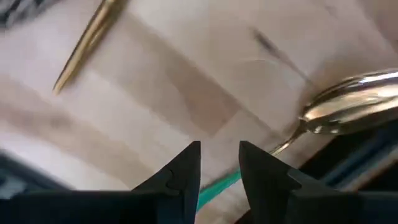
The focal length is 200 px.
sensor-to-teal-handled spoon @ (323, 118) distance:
0.138 m
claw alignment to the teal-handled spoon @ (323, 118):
0.074 m to the right; 0.004 m up
